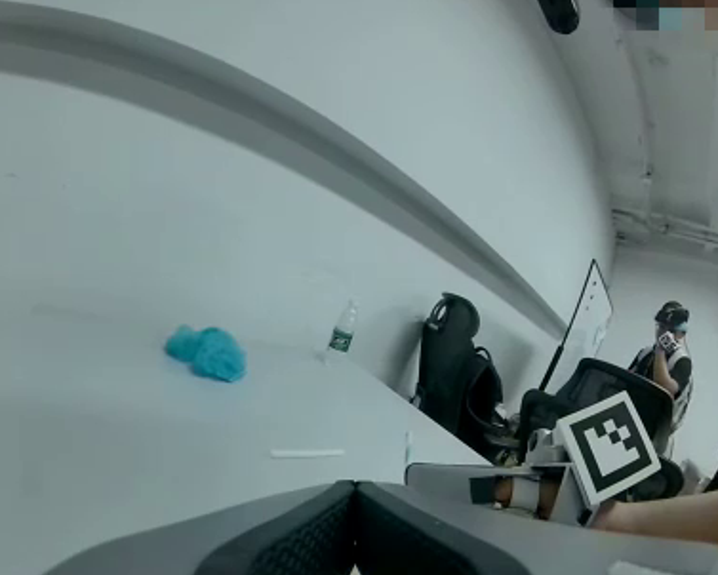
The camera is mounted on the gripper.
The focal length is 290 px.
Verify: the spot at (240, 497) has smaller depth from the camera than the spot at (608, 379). Yep.
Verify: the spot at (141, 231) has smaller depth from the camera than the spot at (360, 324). Yep.
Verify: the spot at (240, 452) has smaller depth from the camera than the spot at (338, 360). Yep.
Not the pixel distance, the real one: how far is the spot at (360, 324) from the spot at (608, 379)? Approximately 93.2 centimeters.
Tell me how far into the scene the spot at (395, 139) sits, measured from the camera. Approximately 100.3 centimeters.
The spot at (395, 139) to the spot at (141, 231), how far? Approximately 87.0 centimeters.
